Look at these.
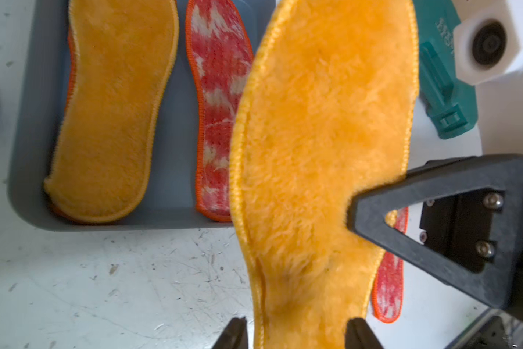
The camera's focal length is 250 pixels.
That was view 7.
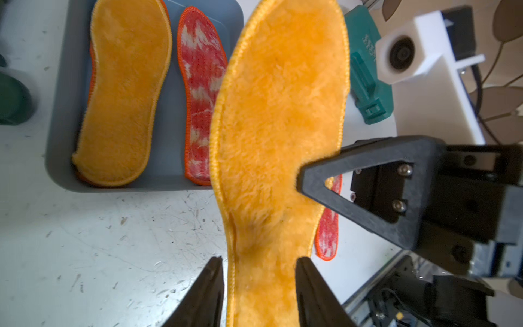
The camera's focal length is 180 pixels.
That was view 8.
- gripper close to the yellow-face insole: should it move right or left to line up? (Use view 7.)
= left
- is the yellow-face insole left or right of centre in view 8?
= left
